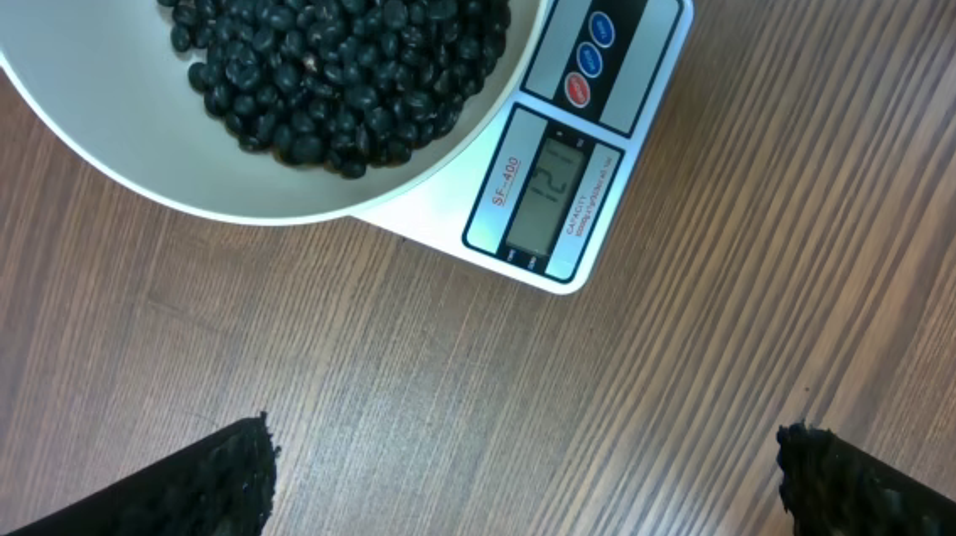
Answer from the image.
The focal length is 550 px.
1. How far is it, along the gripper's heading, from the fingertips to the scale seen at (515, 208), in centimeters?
16.5
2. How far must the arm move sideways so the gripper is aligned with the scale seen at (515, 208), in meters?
left by 0.011
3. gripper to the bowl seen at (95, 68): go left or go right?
left
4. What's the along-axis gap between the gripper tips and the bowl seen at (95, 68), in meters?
0.119
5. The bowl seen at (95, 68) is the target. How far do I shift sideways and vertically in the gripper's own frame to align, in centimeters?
left by 14.8, up by 5.0
